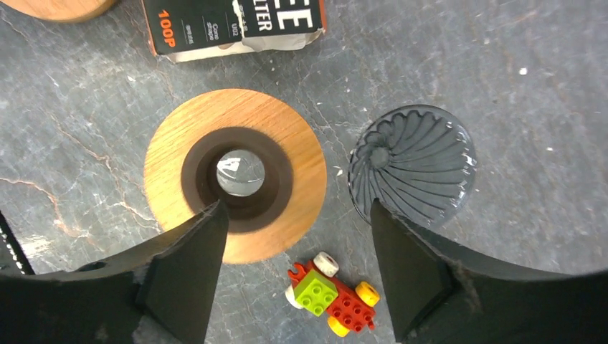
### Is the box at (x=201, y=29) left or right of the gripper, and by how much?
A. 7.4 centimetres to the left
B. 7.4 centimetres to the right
A

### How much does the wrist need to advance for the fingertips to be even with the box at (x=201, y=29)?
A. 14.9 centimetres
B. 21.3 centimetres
A

